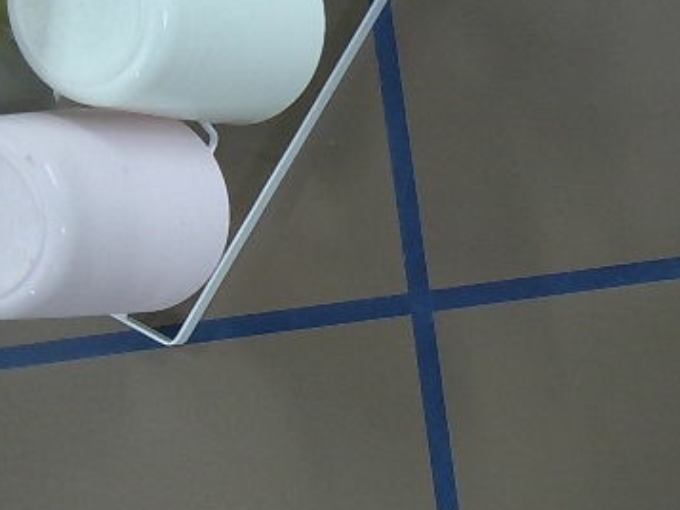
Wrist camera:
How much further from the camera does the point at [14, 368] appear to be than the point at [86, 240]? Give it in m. roughly 0.165 m
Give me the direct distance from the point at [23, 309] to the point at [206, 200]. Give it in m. roughly 0.074 m
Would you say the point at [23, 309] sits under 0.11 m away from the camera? no
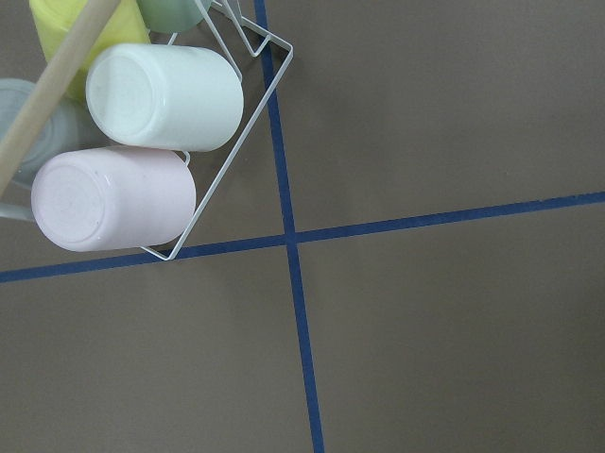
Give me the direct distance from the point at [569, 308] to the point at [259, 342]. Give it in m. roughly 0.288 m
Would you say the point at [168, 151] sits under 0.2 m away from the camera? no
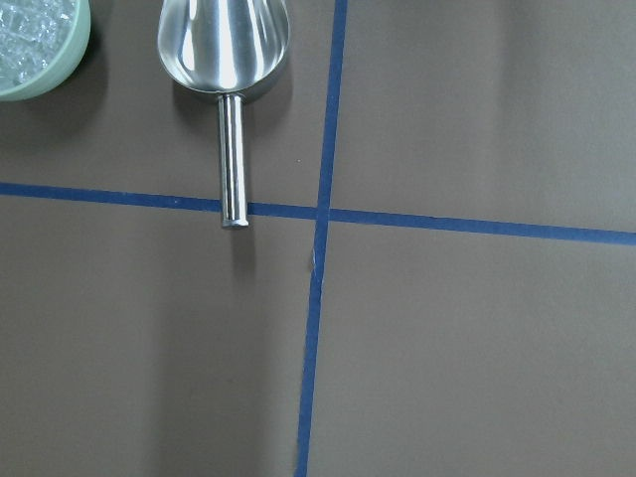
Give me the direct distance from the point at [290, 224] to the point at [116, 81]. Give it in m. roughly 0.183 m
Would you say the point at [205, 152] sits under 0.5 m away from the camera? yes
